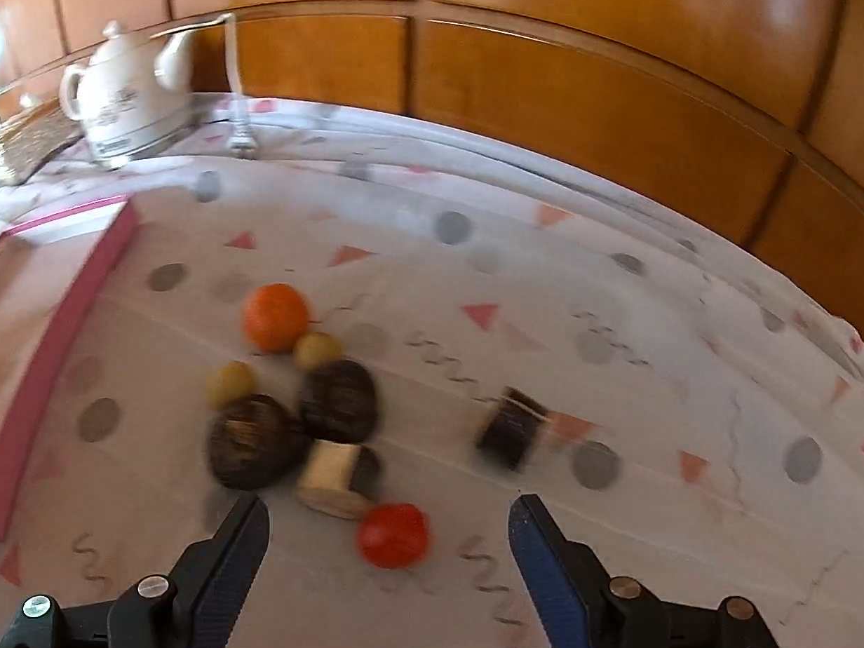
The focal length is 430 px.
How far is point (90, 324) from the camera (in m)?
0.252
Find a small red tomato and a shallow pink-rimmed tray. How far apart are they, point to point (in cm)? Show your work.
Small red tomato: pixel (395, 531), depth ≈ 16.8 cm
Shallow pink-rimmed tray: pixel (20, 307), depth ≈ 26.5 cm
Gap across the image ≈ 33.7 cm
Depth gap = 26.5 − 16.8 = 9.7 cm
Straight-line distance = √(gap across the image² + depth gap²) = √(33.7² + 9.7²) = 35.1 cm
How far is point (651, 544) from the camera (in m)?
0.182
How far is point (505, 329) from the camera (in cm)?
26.4
